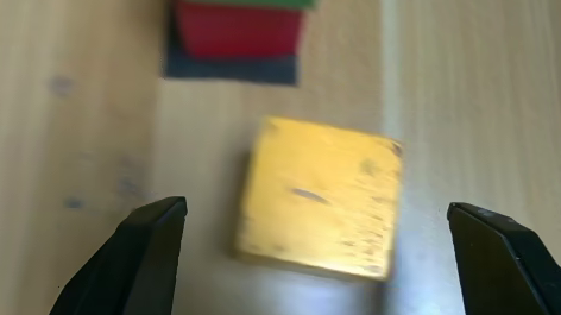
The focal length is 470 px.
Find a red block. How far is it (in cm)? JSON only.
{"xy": [218, 31], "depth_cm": 14.9}
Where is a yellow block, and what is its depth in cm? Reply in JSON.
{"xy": [320, 201], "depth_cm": 11.5}
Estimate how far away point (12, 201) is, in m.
0.145
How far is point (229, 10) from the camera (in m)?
0.139
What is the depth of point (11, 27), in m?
0.159
